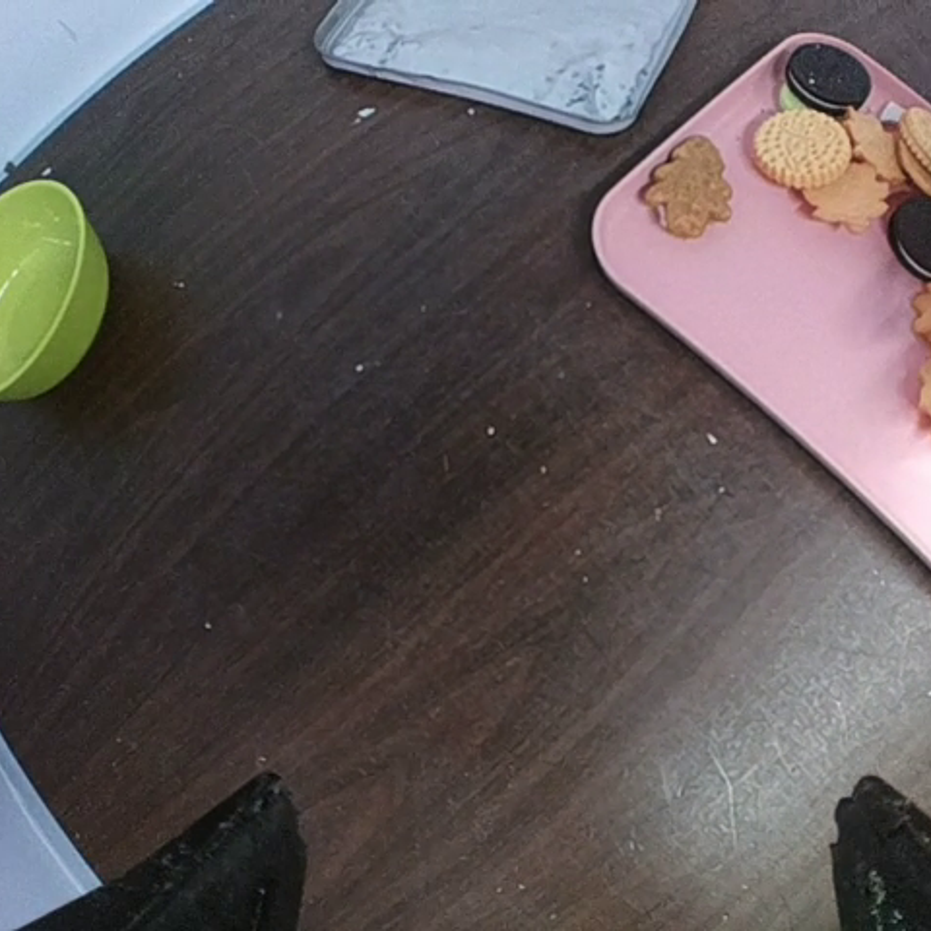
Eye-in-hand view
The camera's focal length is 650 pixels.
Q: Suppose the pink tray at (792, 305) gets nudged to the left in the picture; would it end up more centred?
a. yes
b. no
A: a.
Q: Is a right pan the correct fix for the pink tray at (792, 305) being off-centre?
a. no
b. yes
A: b.
